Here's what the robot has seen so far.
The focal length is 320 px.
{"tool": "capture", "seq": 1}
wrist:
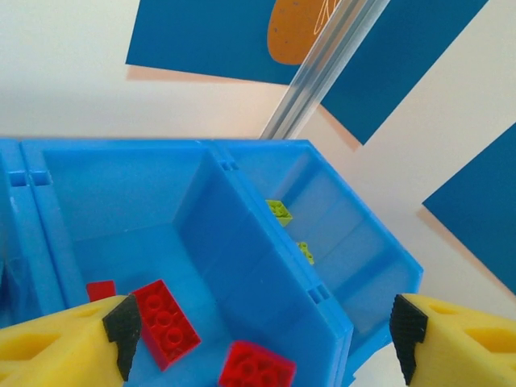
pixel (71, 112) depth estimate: 11.8 inches
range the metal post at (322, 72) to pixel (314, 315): 14.0 inches
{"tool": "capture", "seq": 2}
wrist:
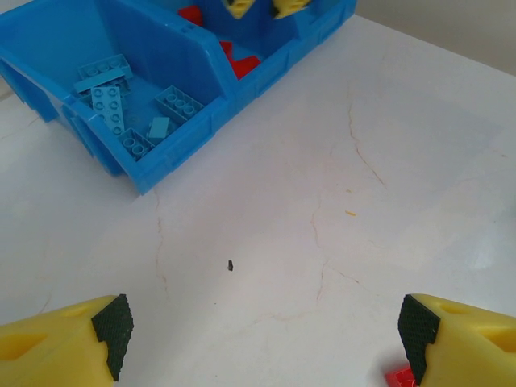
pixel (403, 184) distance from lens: 14.8 inches
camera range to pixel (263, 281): 12.2 inches
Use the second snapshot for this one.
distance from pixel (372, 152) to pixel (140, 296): 12.3 inches
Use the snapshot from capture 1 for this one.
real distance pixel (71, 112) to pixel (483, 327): 13.5 inches
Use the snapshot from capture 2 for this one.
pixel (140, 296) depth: 11.8 inches
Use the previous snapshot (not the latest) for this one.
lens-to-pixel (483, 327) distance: 2.7 inches
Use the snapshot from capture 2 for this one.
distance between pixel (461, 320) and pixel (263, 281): 9.8 inches
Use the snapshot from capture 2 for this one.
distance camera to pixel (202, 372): 10.5 inches
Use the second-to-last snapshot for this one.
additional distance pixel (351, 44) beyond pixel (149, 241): 4.6 inches
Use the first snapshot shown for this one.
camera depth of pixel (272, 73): 17.0 inches
